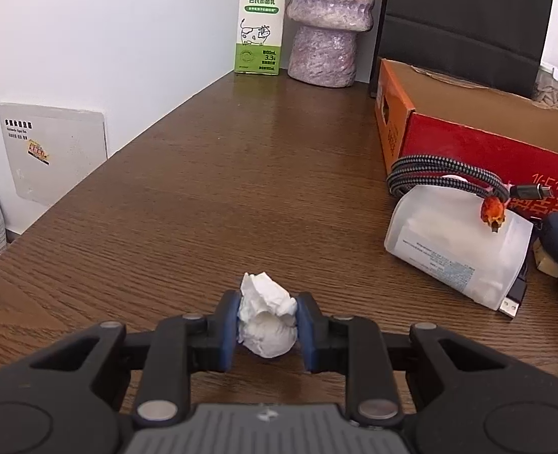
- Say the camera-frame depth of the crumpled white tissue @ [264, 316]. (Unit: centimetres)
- It's 13.9 cm away.
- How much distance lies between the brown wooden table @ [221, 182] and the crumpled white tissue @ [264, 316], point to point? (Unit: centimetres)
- It's about 16.3 cm.
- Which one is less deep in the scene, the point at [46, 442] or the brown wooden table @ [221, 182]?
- The point at [46, 442] is closer to the camera.
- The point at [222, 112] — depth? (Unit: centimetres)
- The depth is 40.7 cm.
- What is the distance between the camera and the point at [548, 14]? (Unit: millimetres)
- That's 376 mm.
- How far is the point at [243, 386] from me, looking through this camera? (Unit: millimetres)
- Roughly 151 mm.
